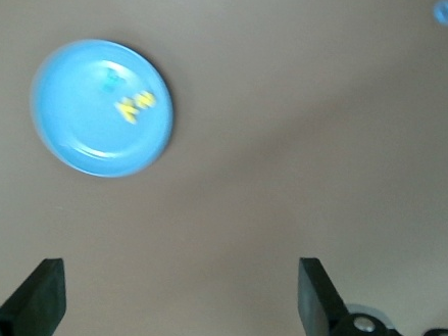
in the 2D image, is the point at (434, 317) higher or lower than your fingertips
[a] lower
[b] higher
[a]
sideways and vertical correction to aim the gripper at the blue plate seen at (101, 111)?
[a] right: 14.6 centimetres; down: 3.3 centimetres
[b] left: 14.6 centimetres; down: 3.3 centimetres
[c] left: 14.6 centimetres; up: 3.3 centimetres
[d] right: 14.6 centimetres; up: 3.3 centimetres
[c]
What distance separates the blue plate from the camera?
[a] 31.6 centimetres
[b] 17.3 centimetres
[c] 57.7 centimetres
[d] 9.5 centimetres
[c]
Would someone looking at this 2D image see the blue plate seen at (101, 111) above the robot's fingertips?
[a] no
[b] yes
[b]
